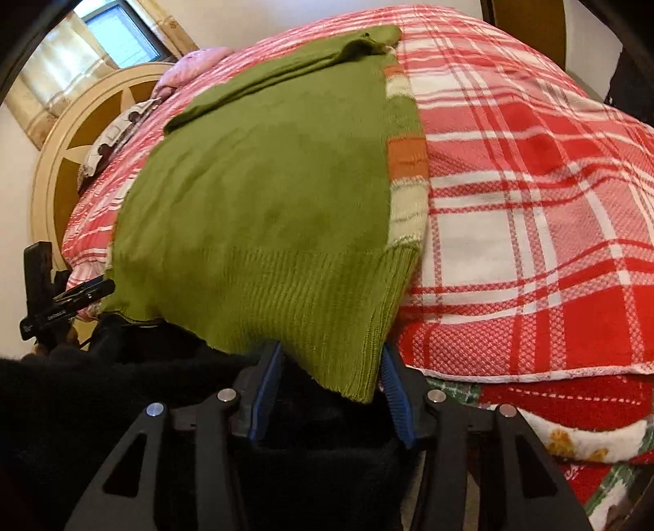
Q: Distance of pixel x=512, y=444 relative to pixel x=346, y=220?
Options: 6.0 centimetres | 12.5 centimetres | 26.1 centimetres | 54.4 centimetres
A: 12.5 centimetres
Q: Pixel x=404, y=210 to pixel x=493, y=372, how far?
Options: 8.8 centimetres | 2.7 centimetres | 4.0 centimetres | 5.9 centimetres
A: 8.8 centimetres
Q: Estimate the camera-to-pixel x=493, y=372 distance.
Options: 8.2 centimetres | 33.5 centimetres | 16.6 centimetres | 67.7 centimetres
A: 8.2 centimetres
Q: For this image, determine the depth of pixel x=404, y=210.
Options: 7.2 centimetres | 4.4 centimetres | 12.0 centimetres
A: 12.0 centimetres
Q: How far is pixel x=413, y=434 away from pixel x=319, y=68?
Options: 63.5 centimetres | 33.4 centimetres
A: 33.4 centimetres
